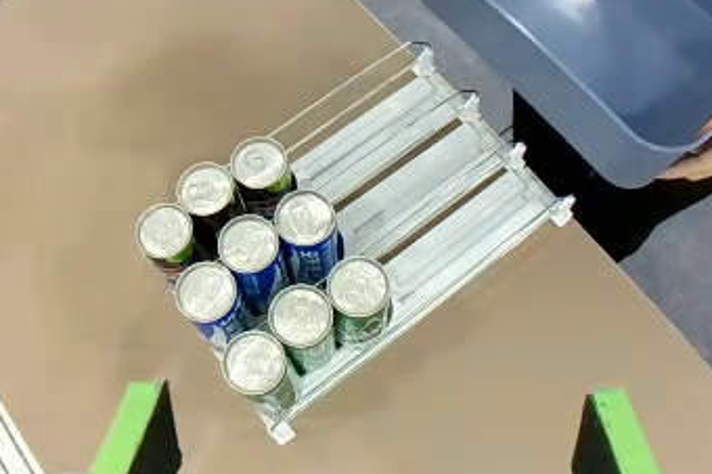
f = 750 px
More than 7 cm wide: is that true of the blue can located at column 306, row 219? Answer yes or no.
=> no
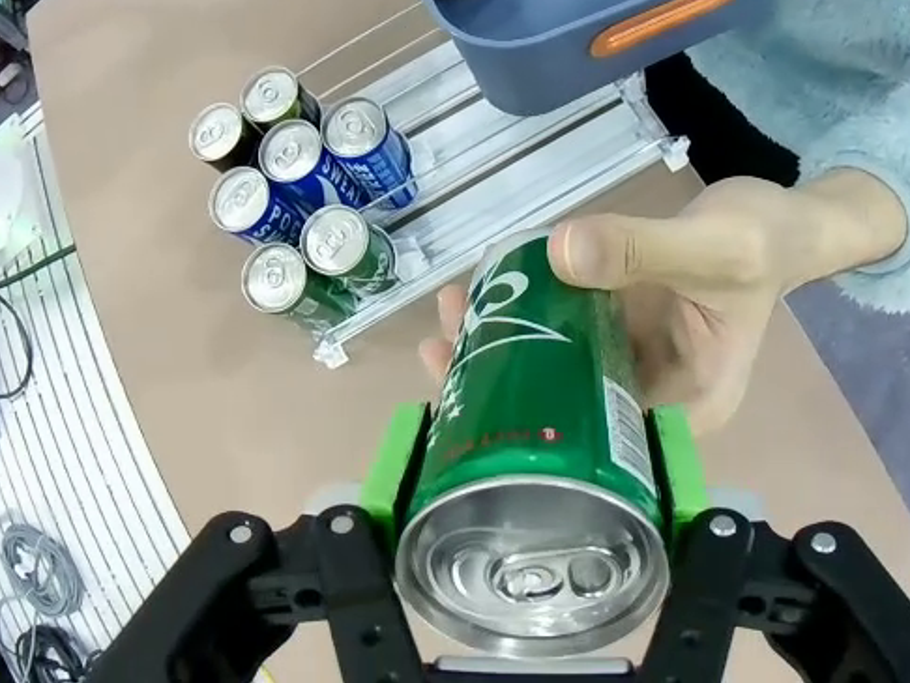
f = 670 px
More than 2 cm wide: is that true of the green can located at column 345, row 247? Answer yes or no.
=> yes
